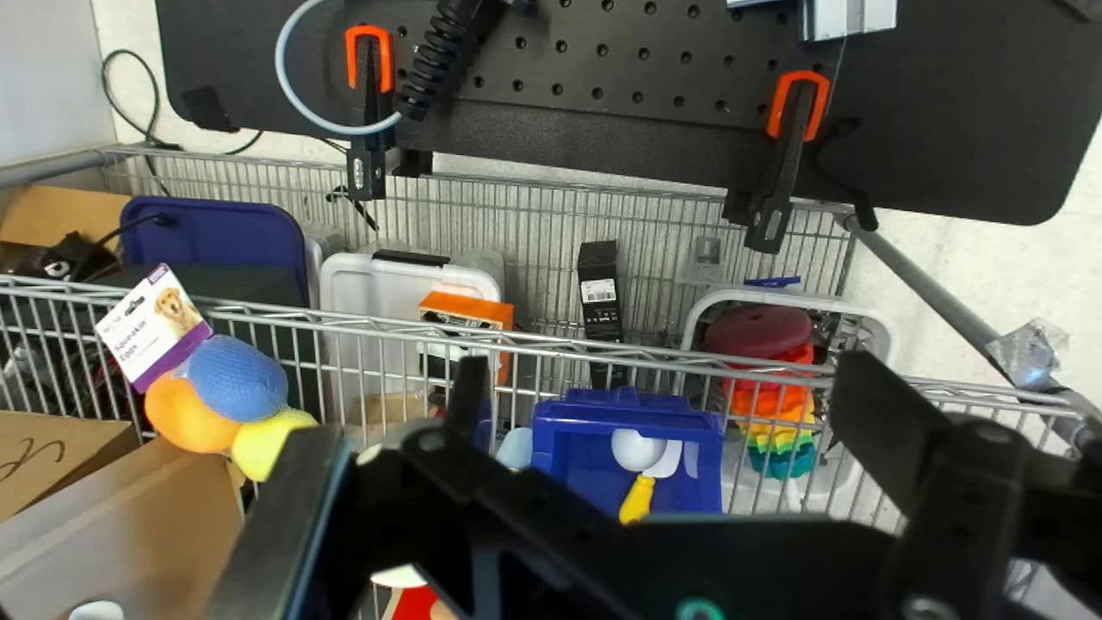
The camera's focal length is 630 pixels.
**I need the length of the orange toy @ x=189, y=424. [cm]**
It measures roughly 8.2 cm.

